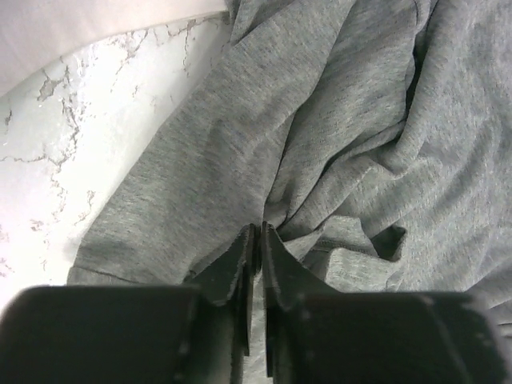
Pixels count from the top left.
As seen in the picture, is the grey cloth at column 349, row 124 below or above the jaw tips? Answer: Above.
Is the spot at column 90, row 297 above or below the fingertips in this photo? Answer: Below.
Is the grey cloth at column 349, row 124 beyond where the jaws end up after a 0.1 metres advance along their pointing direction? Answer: No.
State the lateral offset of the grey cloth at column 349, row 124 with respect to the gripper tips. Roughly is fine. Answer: Right: 0.05 metres.
